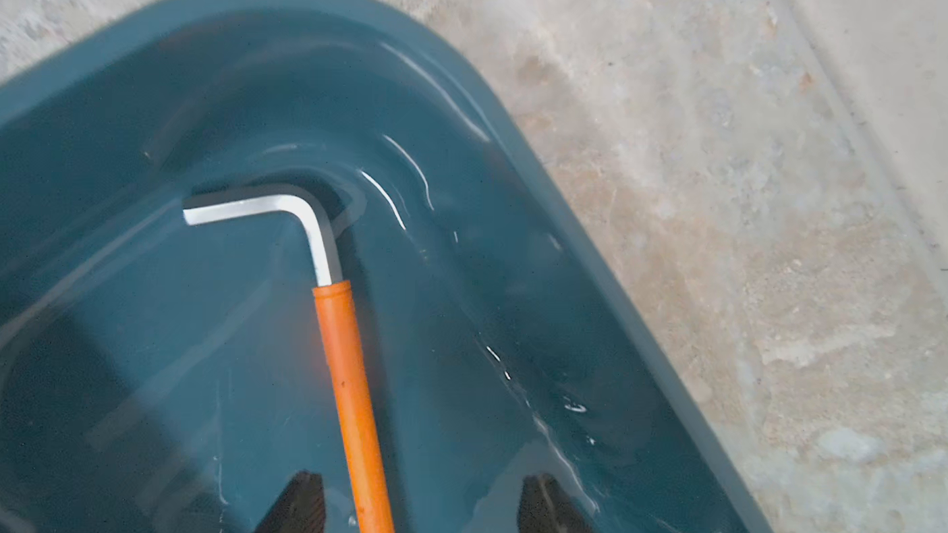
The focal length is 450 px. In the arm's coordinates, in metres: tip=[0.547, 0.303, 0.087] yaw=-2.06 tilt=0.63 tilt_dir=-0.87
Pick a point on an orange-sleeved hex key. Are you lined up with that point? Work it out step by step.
Orange-sleeved hex key: at (244, 202)
Going straight down, the gripper lands at: (382, 413)
Error right in the image: about -0.044 m
Error up in the image: about 0.061 m
Image right, in the arm's axes = (cos(yaw), sin(yaw)) = (cos(-2.06), sin(-2.06)) = (-0.470, -0.883)
Image up, in the arm's axes = (-sin(yaw), cos(yaw)) = (0.883, -0.470)
Move = error right * image right + error up * image up = -0.044 * (-0.470, -0.883) + 0.061 * (0.883, -0.470) = (0.075, 0.010) m
Goal = tip + move = (0.547, 0.303) + (0.075, 0.010) = (0.622, 0.313) m
Length of the move = sqrt(0.075^2 + 0.010^2) = 0.076 m
Lined up (within 0.02 m)? 0.076 >= 0.02, so no
